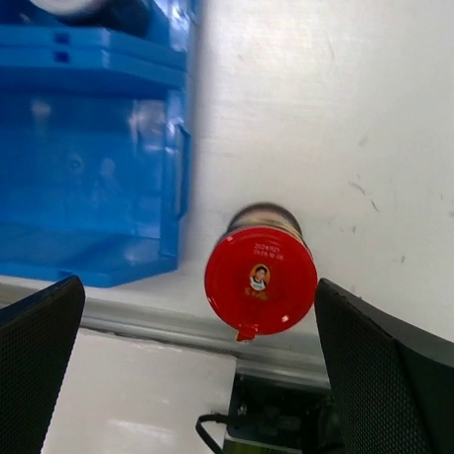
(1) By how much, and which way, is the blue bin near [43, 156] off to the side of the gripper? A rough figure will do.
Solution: 16 centimeters to the left.
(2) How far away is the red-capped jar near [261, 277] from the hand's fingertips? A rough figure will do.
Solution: 8 centimeters.
